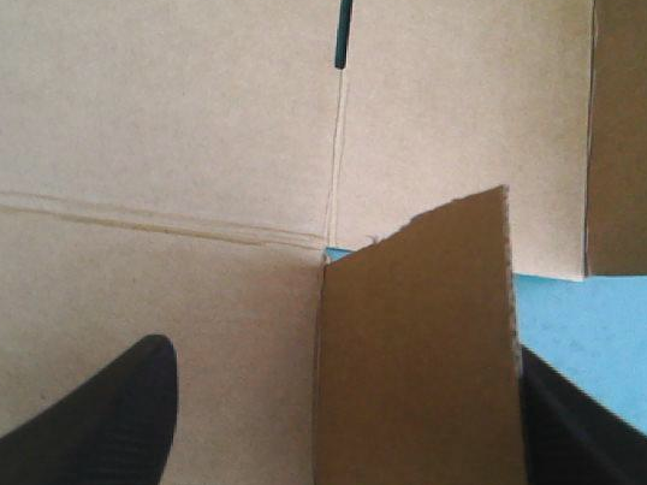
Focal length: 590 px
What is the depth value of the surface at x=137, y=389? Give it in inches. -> 3.9 inches
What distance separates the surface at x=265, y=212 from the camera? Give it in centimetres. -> 18.8 centimetres
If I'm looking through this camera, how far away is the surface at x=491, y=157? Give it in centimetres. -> 21.9 centimetres
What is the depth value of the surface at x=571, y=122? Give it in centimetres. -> 23.3 centimetres
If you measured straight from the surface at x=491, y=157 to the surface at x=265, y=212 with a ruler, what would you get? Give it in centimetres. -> 8.9 centimetres
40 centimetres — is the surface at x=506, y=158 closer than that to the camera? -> yes
